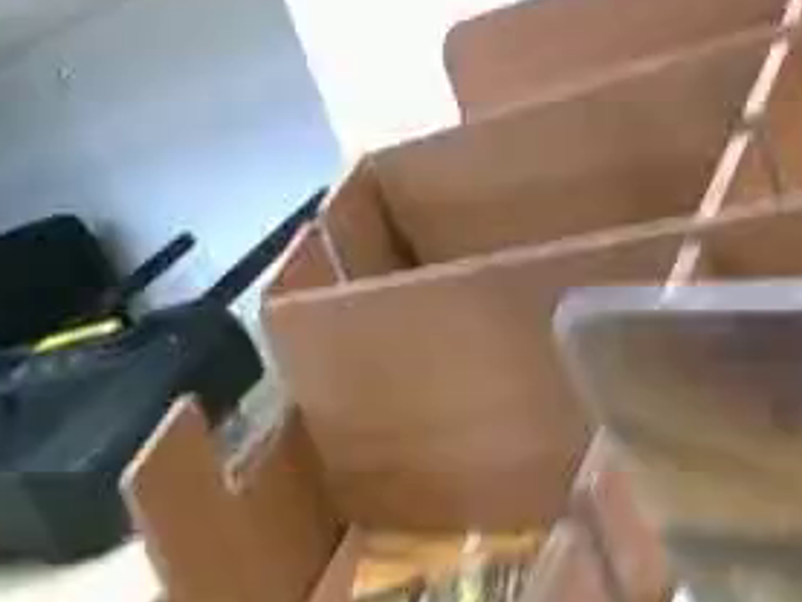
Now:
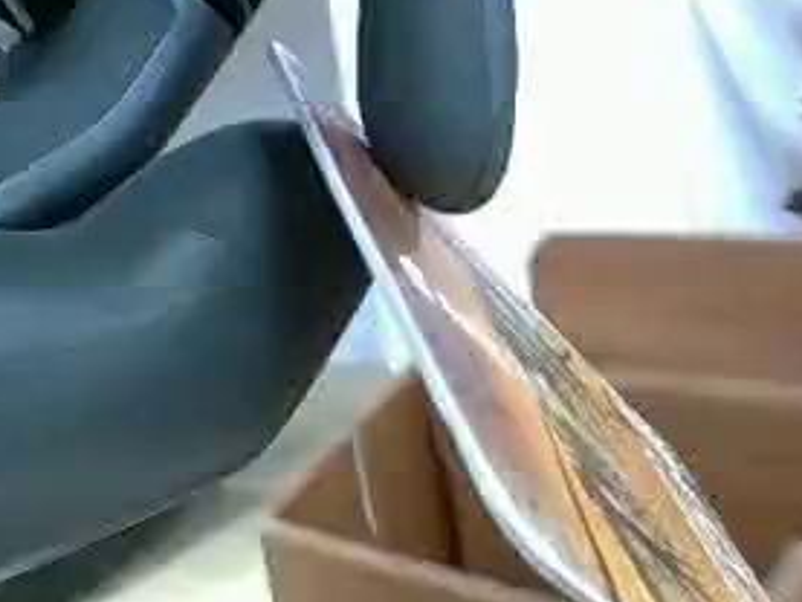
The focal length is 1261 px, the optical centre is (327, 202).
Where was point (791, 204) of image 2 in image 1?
hidden
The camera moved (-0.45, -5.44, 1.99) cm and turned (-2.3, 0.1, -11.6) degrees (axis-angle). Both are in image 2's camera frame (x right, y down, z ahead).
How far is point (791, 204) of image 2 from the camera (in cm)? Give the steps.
In image 1: hidden, so can't triangulate
Estimated depth ≈ 85.6 cm
